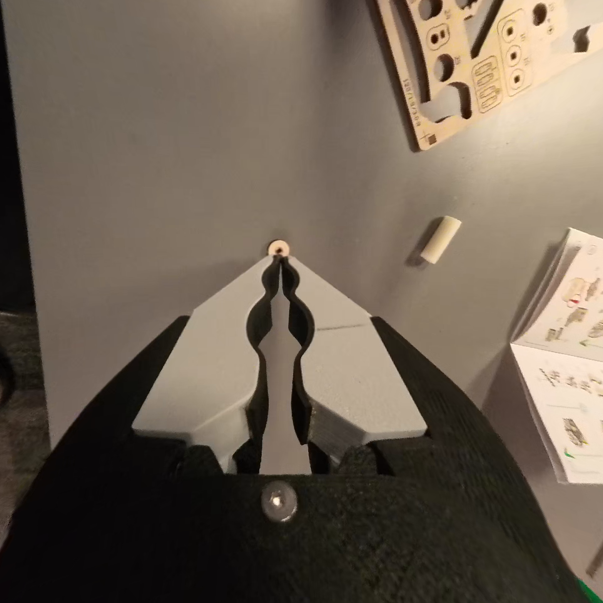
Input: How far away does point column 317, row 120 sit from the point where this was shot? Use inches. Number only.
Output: 6
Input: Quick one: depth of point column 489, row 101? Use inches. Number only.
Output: 6
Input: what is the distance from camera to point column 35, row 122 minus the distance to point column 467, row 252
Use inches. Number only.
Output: -3
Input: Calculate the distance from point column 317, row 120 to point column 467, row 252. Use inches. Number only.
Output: 5
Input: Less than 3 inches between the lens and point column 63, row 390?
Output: no
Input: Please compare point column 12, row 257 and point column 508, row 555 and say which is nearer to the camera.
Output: point column 508, row 555
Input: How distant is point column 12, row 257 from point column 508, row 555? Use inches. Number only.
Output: 11
